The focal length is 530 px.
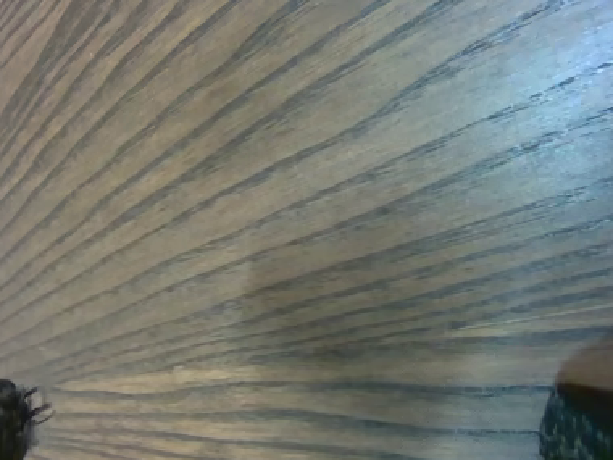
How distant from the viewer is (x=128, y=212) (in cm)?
16.2

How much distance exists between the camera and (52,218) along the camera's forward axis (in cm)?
19.0

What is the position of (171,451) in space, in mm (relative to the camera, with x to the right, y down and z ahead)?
(-45, 74, 175)

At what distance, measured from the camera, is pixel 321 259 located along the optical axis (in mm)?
122

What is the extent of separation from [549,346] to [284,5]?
0.287ft

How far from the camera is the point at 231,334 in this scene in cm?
14.6

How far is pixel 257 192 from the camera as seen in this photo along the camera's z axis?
12.9 cm

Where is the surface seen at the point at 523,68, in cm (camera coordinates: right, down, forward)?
(3.7, -2.7, 8.9)

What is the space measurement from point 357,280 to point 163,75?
7.6 centimetres

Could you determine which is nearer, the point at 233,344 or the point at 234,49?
the point at 234,49

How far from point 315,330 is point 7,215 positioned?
0.153 meters

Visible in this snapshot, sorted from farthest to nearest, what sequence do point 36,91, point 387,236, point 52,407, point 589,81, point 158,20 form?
point 52,407 → point 36,91 → point 158,20 → point 387,236 → point 589,81

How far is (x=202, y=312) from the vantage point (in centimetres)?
15.1

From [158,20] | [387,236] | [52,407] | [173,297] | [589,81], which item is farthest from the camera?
[52,407]

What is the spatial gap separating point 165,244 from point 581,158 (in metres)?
0.111

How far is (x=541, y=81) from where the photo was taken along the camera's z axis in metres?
0.088

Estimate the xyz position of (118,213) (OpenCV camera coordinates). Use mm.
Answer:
(-60, -5, 165)

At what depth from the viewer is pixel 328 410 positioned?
131 mm

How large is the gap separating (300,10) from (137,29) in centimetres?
5.6

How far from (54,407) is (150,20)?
0.169 meters

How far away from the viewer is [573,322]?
93 mm

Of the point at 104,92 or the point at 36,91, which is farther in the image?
the point at 36,91
